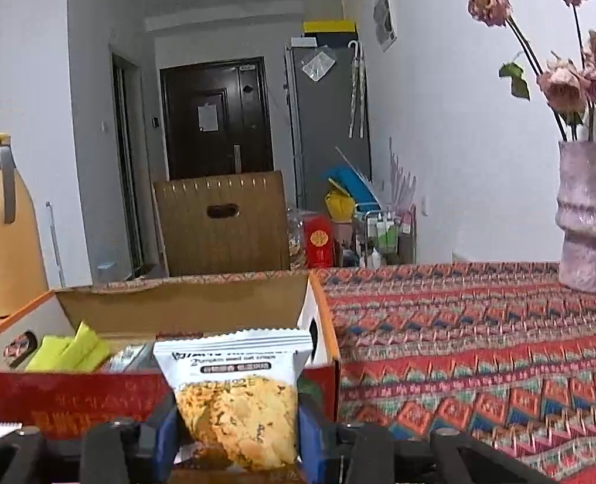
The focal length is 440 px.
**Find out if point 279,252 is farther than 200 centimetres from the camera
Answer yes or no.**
no

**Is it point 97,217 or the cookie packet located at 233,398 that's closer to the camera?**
the cookie packet located at 233,398

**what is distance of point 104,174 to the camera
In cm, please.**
around 311.0 centimetres

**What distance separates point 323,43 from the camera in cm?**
around 304.0 centimetres

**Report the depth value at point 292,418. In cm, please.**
around 12.1 centimetres

